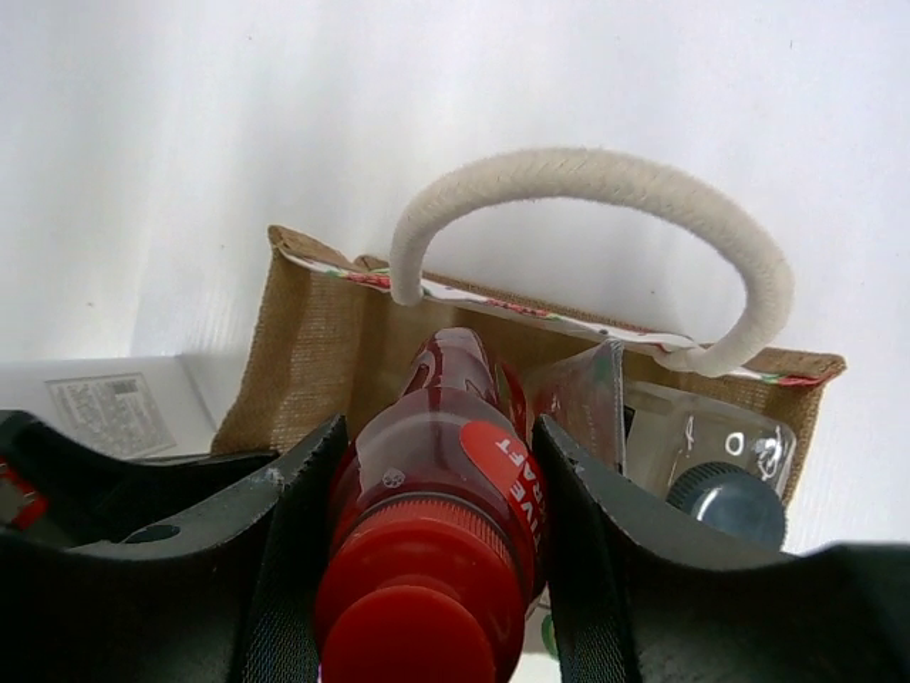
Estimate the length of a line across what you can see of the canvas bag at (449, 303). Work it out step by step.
Real size ≈ 16.7 cm
Edge pixels: (264, 288), (776, 332)
Apparent size = √((776 − 264)² + (332 − 288)²) = 514 px
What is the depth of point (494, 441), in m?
0.106
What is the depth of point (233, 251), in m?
0.359
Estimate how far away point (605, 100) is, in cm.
35.0
